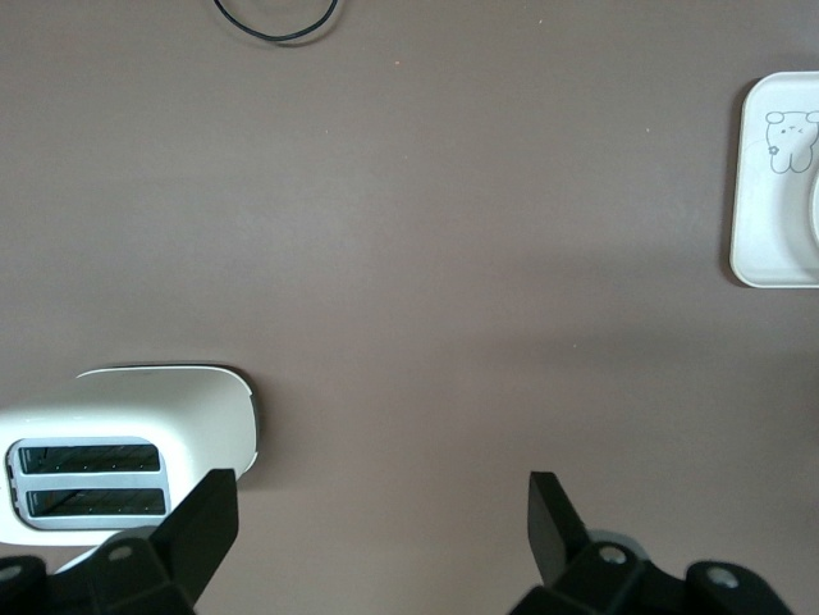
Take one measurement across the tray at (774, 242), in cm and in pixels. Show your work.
Actual size: about 22.2 cm
Opposite edges: (774, 73), (774, 286)
Size in the image = 286 - 73 = 213 px
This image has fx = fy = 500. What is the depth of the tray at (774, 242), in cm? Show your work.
Distance = focal length * actual size / size in the image = 500 * 22.2 / 213 = 52.1 cm
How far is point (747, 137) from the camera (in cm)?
52.0
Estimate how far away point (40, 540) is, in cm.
45.5
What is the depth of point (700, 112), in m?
0.523
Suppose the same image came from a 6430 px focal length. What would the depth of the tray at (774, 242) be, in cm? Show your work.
Distance = focal length * actual size / size in the image = 6430 * 22.2 / 213 = 670.2 cm
